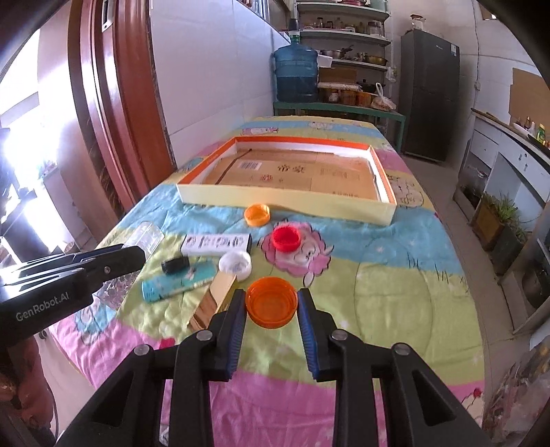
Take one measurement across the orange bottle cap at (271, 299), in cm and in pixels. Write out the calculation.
Actual size ~ 2.9 cm
Edges: (271, 276), (271, 328)
Size in the image = 328 - 276 = 52 px
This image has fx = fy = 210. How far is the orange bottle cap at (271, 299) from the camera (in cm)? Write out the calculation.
Depth = focal length * actual size / size in the image = 210 * 2.9 / 52 = 11.7 cm
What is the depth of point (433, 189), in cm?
130.0
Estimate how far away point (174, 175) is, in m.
0.39
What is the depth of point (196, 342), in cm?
6.7
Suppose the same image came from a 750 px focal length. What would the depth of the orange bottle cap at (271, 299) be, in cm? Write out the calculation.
Depth = focal length * actual size / size in the image = 750 * 2.9 / 52 = 41.8 cm
